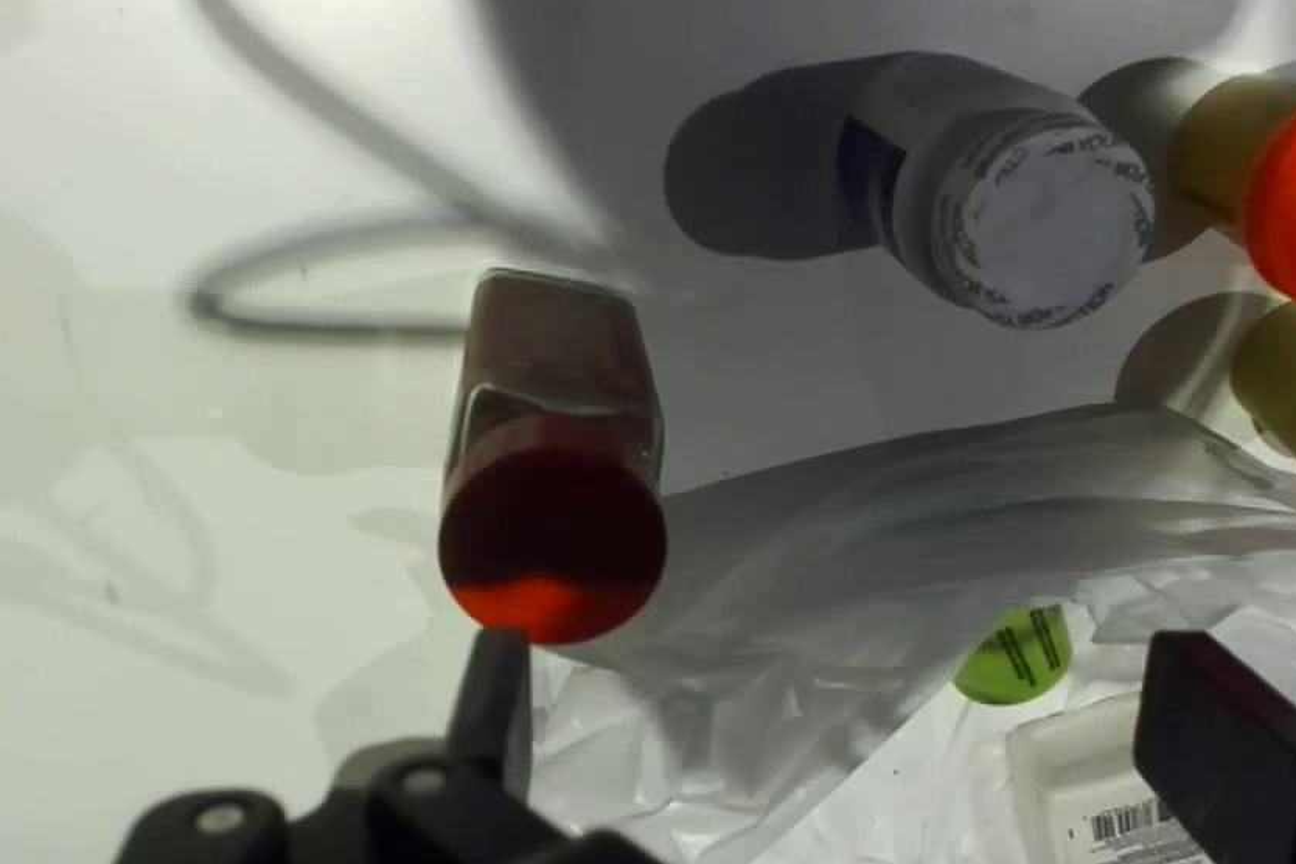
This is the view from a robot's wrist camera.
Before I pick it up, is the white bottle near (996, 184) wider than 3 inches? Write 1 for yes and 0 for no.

0

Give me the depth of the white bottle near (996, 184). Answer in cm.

21.3

